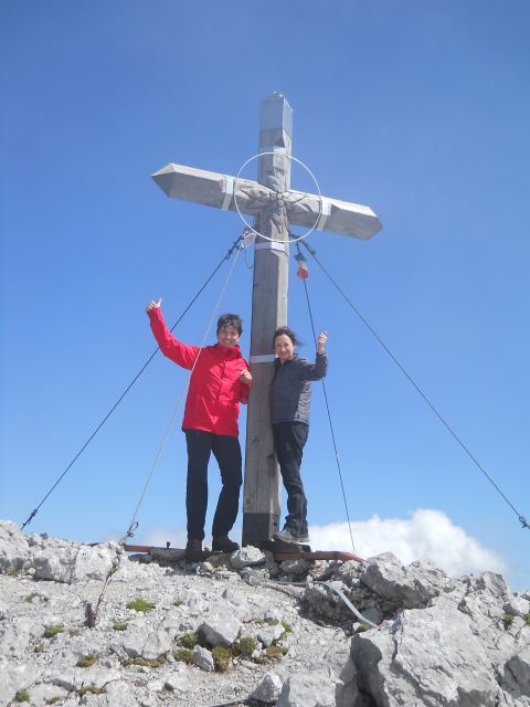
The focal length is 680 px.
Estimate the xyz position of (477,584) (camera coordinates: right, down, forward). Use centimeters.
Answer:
(187, 204, 603)

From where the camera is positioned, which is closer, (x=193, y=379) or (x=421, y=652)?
(x=421, y=652)

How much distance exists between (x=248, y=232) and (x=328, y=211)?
120cm

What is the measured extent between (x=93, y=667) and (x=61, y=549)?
7.19 feet

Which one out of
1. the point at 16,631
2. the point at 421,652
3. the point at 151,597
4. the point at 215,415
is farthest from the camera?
the point at 215,415

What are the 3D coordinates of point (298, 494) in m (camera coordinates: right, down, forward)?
(0.37, 1.56, 7.59)

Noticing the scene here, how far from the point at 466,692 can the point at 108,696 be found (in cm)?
211

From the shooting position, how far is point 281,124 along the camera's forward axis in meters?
9.19

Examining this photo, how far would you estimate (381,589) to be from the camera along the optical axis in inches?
227

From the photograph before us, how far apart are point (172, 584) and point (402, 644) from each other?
9.23 ft

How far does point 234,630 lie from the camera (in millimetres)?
4957

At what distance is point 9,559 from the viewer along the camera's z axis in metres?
6.68

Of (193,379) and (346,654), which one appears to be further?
(193,379)

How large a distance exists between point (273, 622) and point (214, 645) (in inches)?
25.4

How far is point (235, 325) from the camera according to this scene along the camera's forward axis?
8.22 m

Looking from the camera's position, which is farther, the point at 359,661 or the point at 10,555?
the point at 10,555

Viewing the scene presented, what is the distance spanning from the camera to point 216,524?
769 cm

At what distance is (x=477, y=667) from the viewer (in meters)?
4.07

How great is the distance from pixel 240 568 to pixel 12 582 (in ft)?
7.27

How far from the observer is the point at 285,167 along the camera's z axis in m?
9.09

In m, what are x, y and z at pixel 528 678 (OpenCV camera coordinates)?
(1.64, 2.03, 4.27)

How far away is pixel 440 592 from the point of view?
5.67 metres

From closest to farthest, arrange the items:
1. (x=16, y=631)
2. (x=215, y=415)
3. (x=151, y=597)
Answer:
(x=16, y=631)
(x=151, y=597)
(x=215, y=415)
